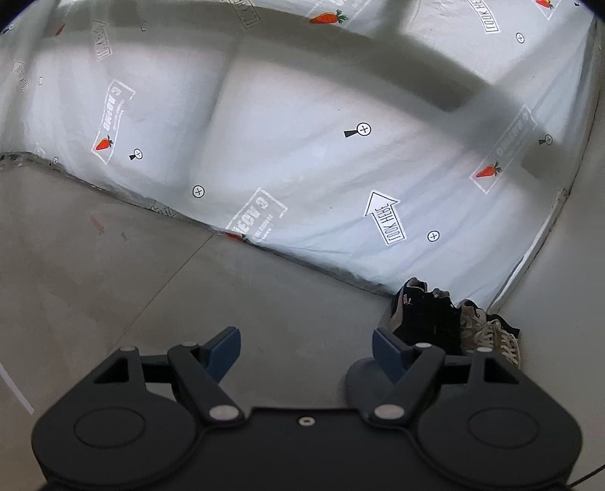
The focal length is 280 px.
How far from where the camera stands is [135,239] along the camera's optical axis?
0.496 metres

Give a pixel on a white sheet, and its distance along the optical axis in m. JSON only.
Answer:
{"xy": [303, 159], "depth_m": 0.543}

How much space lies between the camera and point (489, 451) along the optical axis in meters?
0.041

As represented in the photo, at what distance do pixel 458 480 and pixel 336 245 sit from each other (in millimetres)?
586

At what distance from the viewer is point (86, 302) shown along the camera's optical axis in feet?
1.048

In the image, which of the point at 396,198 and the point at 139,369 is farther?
the point at 396,198

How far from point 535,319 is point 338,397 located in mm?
567

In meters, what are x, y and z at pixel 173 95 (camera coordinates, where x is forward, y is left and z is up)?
(0.486, 0.296, 0.371)

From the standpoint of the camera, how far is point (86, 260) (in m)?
0.384

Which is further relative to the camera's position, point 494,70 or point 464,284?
point 464,284

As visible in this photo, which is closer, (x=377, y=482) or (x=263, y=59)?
(x=377, y=482)

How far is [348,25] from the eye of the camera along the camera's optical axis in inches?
15.94

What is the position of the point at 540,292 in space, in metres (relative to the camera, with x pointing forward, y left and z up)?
(0.549, -0.611, -0.076)

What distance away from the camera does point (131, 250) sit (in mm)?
463

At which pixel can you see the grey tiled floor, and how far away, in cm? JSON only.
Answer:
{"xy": [114, 264], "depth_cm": 41.0}

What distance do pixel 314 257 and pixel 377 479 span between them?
60.4cm

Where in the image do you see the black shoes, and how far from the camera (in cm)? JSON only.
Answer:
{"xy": [427, 317], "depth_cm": 54.1}

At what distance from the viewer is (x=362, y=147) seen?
520 millimetres

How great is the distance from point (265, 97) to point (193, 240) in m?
0.340

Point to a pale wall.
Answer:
(567,283)

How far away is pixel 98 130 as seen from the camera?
1.707ft
